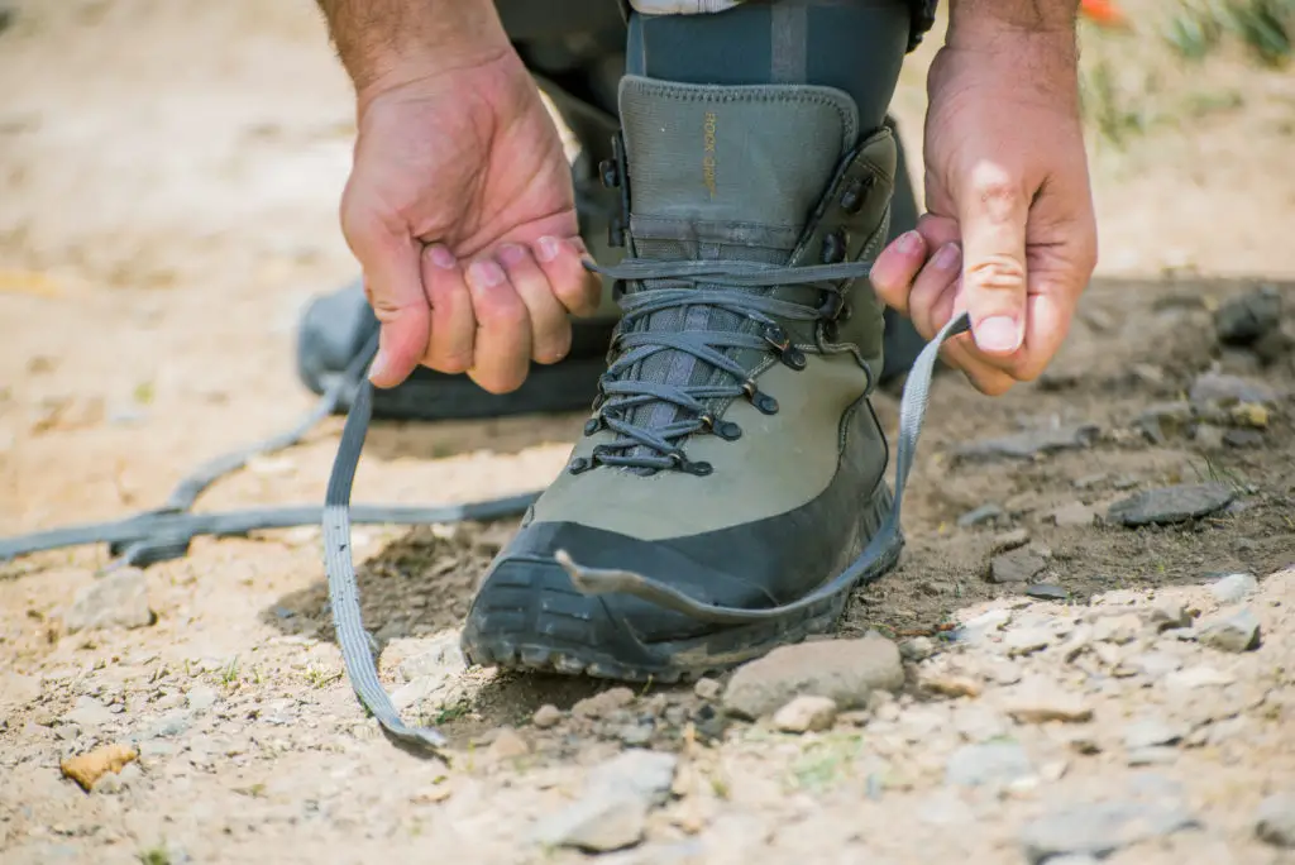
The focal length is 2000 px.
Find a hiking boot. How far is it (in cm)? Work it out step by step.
Position in the image: (716, 397)
Endpoints: (639, 678), (804, 87)
Apparent size = √((804 - 639)² + (678 - 87)²) = 614 px
Actual size ≈ 20.1 cm
Distance from the camera = focal length · actual size / apparent size = 2000 · 20.1 / 614 = 65.5 cm
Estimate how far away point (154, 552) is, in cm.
80.6
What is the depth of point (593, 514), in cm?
61.9
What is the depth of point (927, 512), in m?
0.78
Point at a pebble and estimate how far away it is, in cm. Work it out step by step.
Position in the image: (815, 674)
Endpoints: (724, 692), (899, 659)
Apparent size = √((899 - 724)² + (692 - 659)²) = 178 px
Actual size ≈ 5.2 cm
Distance from the camera = focal length · actual size / apparent size = 2000 · 5.2 / 178 = 58.4 cm
